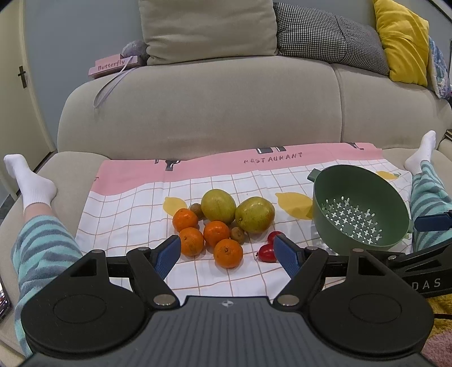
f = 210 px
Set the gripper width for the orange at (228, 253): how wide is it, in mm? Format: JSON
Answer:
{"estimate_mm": 44}
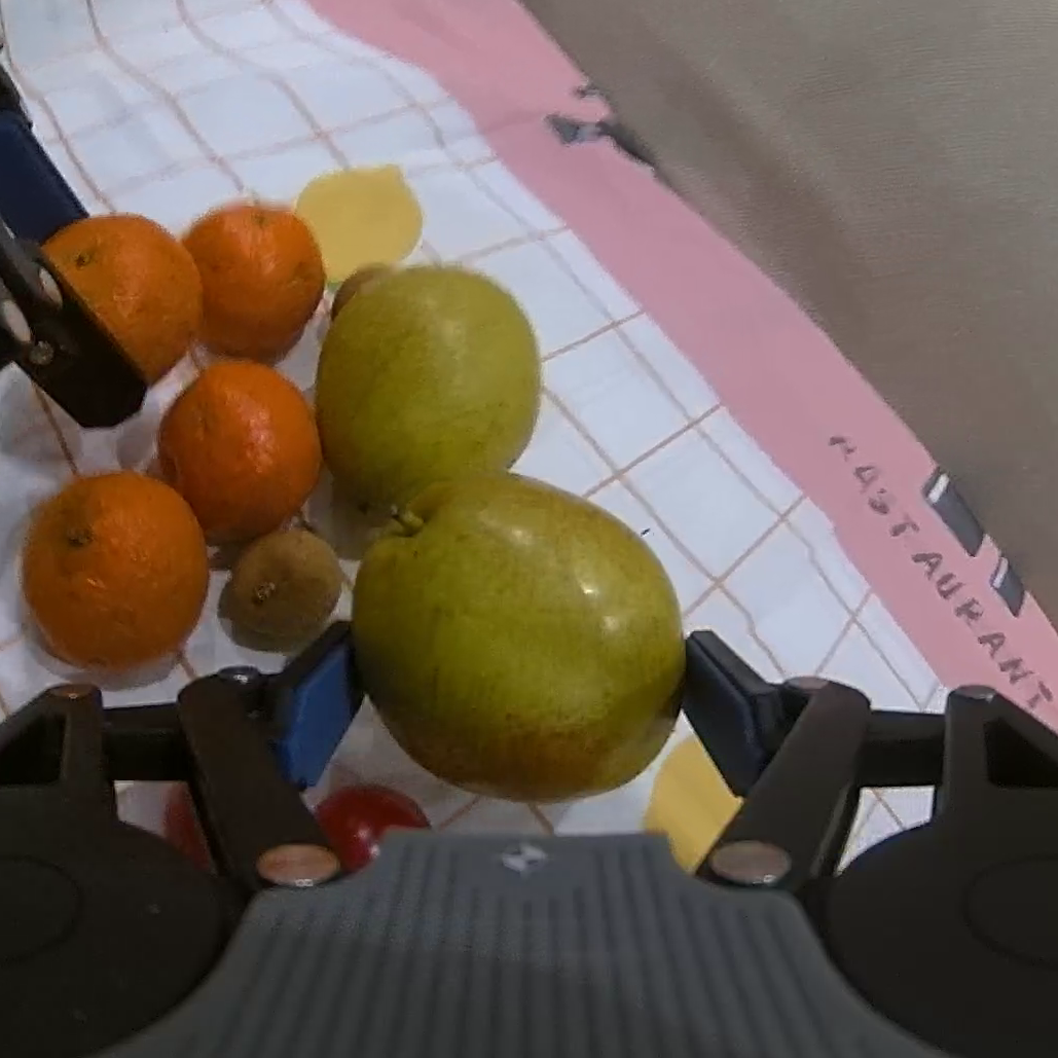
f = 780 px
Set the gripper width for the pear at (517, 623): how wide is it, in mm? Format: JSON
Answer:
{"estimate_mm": 56}
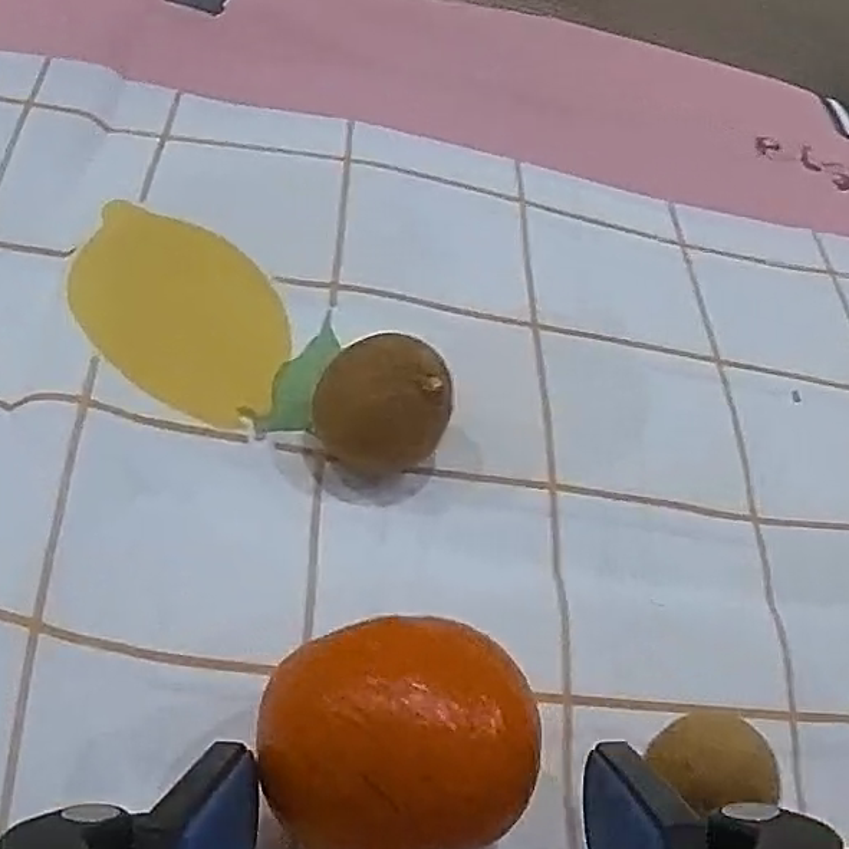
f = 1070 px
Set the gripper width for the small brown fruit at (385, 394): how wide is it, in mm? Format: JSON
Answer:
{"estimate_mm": 27}
